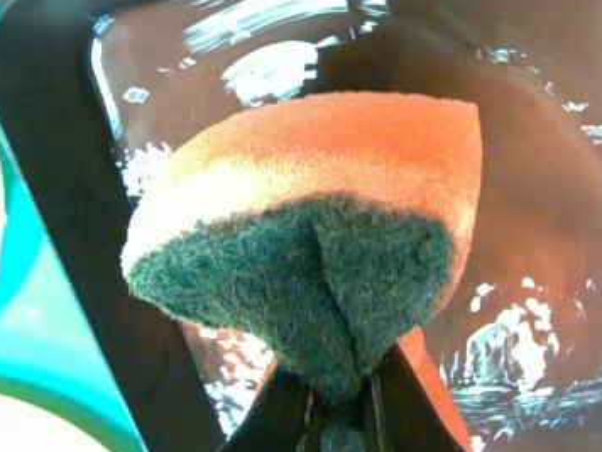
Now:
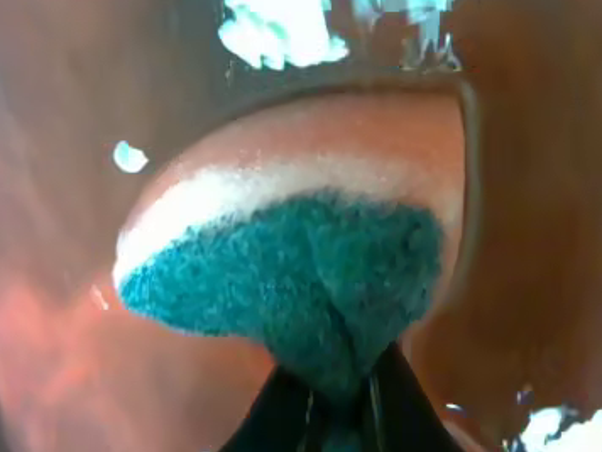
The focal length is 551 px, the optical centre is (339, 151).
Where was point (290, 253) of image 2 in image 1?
moved
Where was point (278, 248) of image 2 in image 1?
moved
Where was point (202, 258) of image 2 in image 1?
moved
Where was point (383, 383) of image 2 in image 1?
on the gripper
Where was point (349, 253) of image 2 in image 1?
moved
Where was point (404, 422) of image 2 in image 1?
on the gripper
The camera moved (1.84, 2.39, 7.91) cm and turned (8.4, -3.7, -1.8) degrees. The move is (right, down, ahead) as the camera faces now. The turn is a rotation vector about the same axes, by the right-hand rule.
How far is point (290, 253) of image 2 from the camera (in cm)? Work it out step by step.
Same point in image 1: it moved, so can't triangulate
Depth by eye ≈ 7.1 cm
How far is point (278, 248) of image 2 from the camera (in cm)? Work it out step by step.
Same point in image 1: it moved, so can't triangulate
Depth by eye ≈ 7.1 cm
